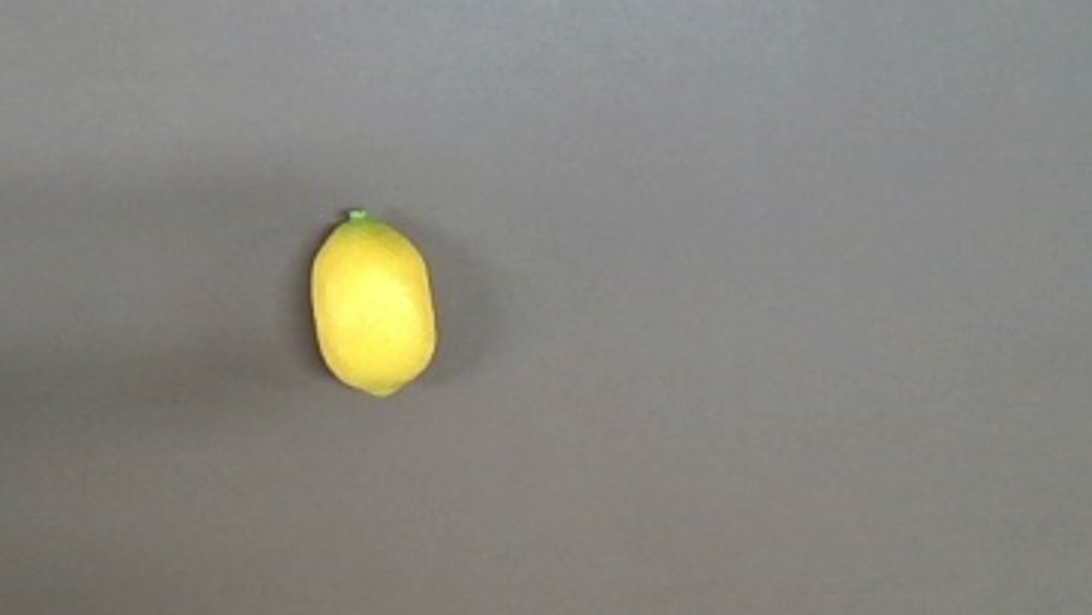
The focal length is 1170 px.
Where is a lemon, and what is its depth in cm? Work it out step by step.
Location: (375, 324)
Edges: (356, 211), (387, 393)
Apparent size = √((387 − 356)² + (393 − 211)²) = 185 px
Real size ≈ 9.0 cm
Distance from the camera = focal length × real size ÷ apparent size = 1170 × 9.0 ÷ 185 = 56.9 cm
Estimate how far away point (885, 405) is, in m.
0.63
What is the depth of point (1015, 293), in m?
0.61
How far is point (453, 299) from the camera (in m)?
0.62
